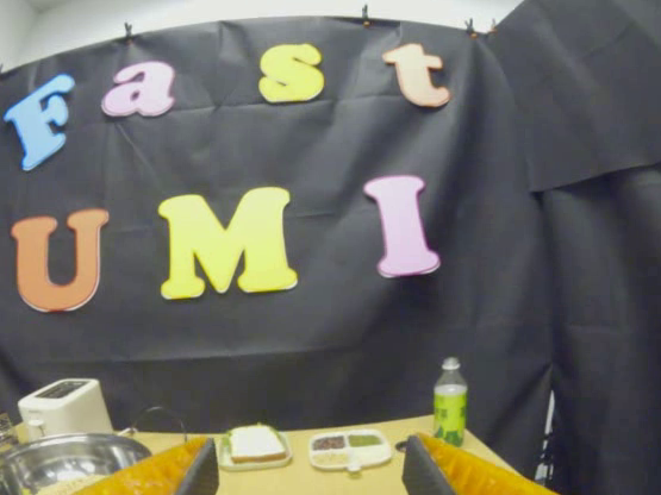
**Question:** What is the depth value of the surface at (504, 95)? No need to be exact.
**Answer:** 112 cm

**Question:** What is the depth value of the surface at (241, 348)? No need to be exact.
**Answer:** 93 cm

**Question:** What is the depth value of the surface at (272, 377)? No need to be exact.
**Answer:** 92 cm

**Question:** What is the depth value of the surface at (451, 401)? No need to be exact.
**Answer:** 61 cm

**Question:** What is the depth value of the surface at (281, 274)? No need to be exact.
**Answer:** 99 cm

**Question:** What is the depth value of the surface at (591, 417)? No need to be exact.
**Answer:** 77 cm

